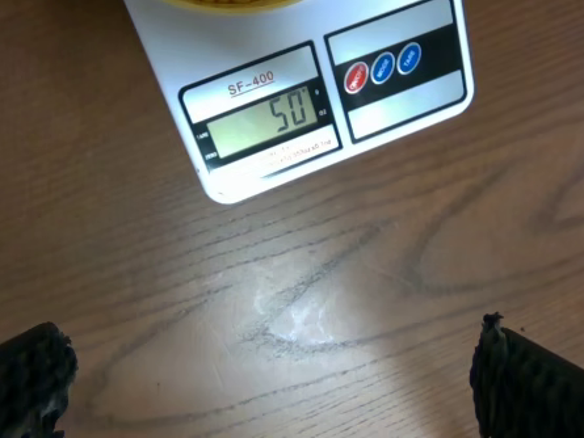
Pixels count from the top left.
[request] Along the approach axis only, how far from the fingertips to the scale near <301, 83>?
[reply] 138 millimeters.
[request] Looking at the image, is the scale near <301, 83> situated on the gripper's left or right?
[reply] Right.
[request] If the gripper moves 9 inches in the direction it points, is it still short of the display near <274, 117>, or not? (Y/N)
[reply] N.
